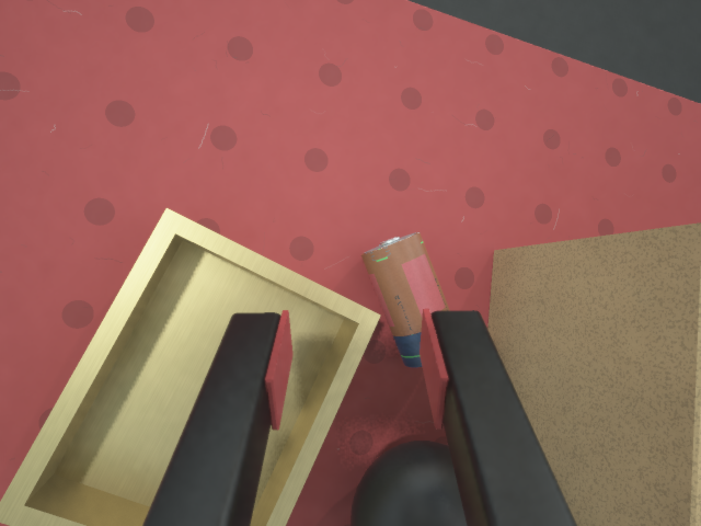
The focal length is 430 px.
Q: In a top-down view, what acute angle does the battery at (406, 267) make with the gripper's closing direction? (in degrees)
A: 68
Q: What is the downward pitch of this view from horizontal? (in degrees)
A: 74
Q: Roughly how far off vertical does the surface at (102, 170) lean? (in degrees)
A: 90
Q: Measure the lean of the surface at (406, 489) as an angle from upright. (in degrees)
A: 28
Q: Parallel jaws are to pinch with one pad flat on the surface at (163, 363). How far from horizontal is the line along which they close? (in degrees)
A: 90
